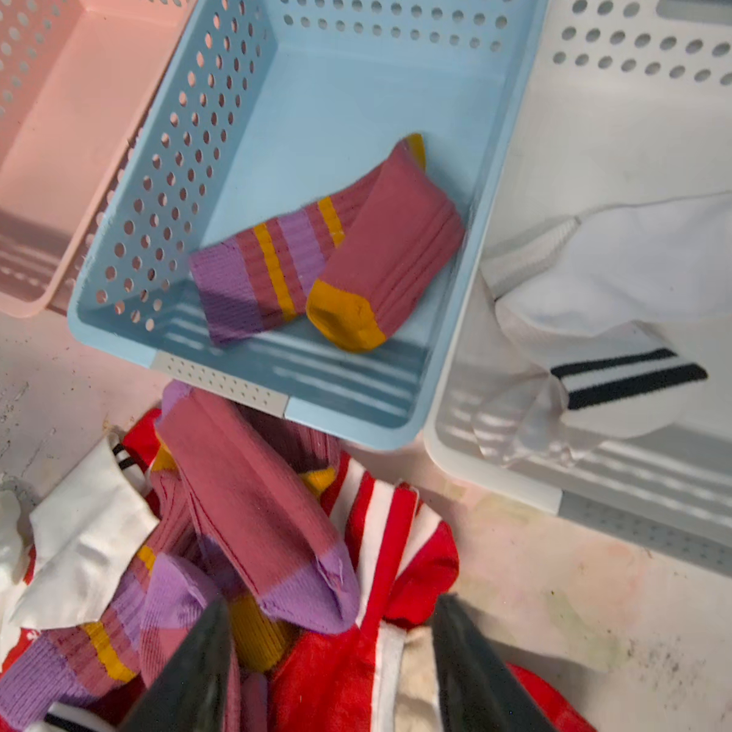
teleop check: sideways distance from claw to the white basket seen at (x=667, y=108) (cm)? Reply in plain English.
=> 24.1 cm to the right to line up with the white basket seen at (x=667, y=108).
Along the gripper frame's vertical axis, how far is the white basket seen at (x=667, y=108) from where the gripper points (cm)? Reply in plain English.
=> The up/down offset of the white basket seen at (x=667, y=108) from the tool axis, in the gripper's frame, is 11.8 cm up.
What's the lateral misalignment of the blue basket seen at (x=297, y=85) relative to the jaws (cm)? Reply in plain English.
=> 2.3 cm to the left, roughly.
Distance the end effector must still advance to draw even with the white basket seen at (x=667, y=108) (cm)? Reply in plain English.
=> 27.8 cm ahead.
